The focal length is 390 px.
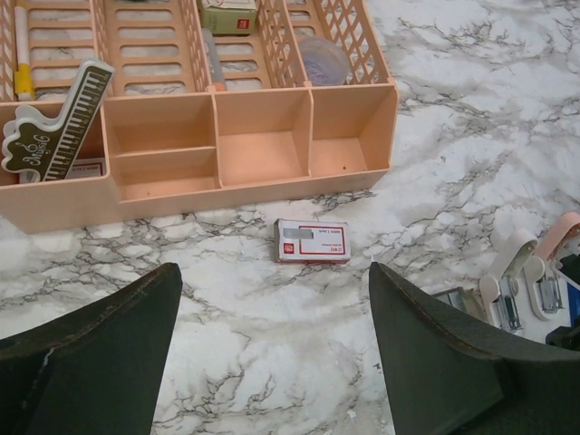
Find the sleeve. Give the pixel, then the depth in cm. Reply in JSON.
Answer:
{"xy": [312, 240], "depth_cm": 35.8}

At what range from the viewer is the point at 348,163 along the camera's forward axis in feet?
1.35

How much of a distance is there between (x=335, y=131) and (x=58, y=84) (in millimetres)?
269

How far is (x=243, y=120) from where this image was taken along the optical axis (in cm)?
34.8

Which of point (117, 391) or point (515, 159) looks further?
point (515, 159)

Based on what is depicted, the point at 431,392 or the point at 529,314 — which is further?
the point at 529,314

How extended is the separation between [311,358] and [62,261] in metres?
0.22

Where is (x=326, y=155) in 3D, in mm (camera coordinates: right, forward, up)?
(38, 411, 65)

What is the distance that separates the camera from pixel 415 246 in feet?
1.31

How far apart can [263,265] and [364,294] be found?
0.10 metres

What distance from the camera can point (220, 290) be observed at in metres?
0.34

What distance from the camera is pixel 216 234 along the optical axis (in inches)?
14.06

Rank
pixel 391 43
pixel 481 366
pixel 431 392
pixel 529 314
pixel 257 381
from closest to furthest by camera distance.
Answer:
1. pixel 481 366
2. pixel 431 392
3. pixel 257 381
4. pixel 529 314
5. pixel 391 43

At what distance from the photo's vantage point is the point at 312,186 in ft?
1.20

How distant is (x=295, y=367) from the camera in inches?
13.10

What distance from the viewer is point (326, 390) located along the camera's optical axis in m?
0.33

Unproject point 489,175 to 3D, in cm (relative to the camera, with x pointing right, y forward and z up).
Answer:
(23.3, 45.4, 4.9)

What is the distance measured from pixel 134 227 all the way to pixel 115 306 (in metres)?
0.26
